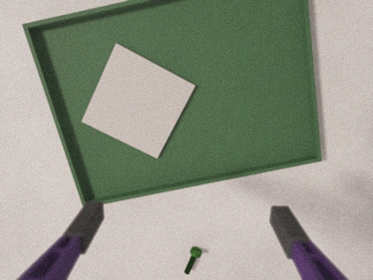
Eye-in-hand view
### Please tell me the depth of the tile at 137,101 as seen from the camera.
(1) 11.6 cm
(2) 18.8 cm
(2)

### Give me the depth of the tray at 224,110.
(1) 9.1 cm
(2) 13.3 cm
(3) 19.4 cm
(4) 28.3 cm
(3)

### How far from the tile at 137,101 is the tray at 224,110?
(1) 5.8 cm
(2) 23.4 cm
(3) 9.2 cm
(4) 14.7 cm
(1)

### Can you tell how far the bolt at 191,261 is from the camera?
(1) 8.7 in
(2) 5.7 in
(1)

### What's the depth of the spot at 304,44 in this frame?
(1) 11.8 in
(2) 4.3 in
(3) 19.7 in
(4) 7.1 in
(4)

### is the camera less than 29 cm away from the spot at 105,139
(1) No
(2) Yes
(2)

